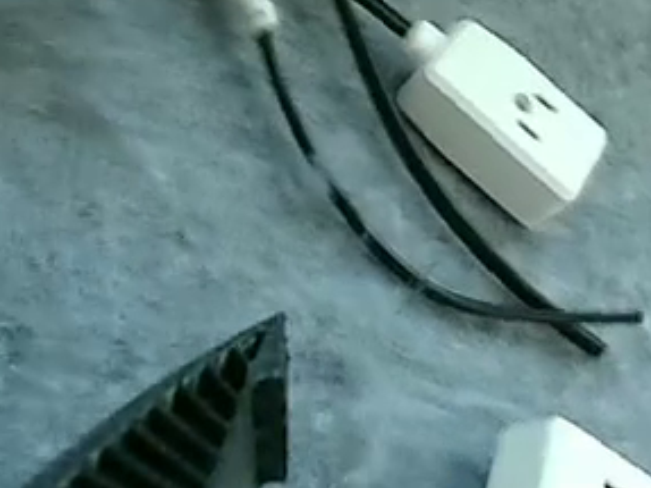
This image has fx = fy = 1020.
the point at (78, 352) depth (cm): 20.4
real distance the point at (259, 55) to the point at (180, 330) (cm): 7.5
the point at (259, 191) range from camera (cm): 23.5
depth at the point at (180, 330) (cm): 21.5
